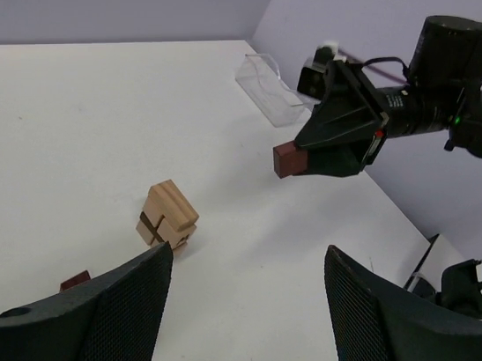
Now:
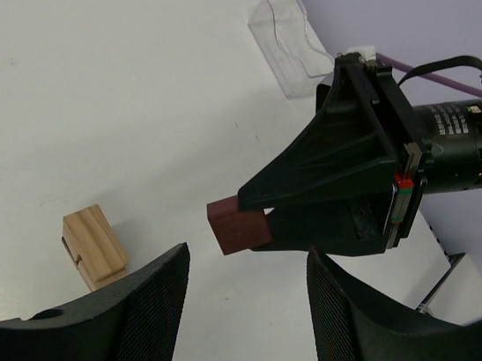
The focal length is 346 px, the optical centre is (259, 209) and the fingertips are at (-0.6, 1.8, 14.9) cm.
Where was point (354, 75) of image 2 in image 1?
[343, 67]
